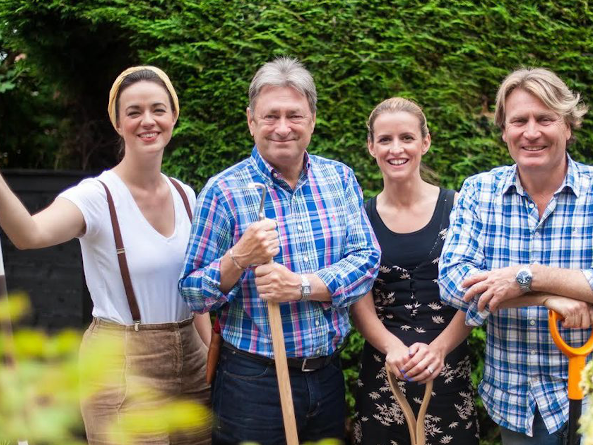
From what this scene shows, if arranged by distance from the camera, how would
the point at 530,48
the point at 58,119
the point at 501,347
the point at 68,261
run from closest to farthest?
the point at 501,347
the point at 530,48
the point at 68,261
the point at 58,119

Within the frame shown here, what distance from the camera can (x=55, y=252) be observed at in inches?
183

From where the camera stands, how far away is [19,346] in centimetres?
85

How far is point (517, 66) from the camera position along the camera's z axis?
155 inches

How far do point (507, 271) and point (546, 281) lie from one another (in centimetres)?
13

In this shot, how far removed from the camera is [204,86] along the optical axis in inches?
160

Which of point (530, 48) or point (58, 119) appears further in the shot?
point (58, 119)

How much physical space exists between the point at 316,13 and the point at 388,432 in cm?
232

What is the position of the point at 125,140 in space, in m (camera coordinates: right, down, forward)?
(-0.67, -0.32, 2.76)

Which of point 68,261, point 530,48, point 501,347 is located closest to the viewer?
point 501,347

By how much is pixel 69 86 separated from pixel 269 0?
68.2 inches

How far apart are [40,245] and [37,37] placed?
8.43 feet

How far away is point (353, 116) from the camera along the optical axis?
13.3 feet

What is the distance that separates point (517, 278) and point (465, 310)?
0.87 feet

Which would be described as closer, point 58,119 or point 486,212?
point 486,212

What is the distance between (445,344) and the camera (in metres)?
2.81

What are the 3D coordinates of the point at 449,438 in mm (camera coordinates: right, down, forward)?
(626, 884, 2914)

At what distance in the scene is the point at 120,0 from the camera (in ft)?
13.4

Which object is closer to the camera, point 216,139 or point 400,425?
point 400,425

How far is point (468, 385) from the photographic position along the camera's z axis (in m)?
2.98

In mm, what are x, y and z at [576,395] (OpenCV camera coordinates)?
(920, 566, 2337)

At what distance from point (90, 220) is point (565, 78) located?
8.91ft

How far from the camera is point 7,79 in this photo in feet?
18.1
